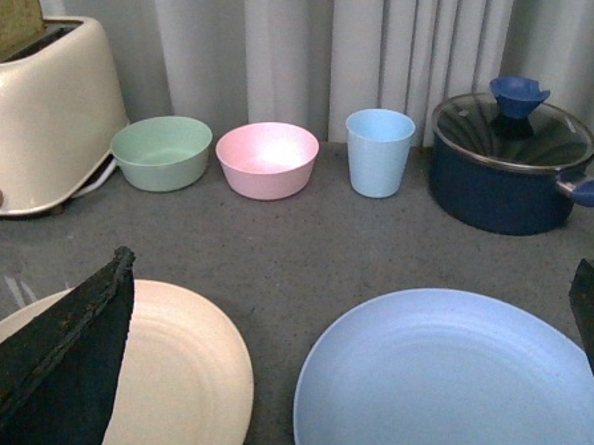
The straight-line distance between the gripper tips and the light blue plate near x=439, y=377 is 33.8 centimetres.
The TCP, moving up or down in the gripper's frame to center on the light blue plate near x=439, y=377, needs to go 27.0 centimetres down.
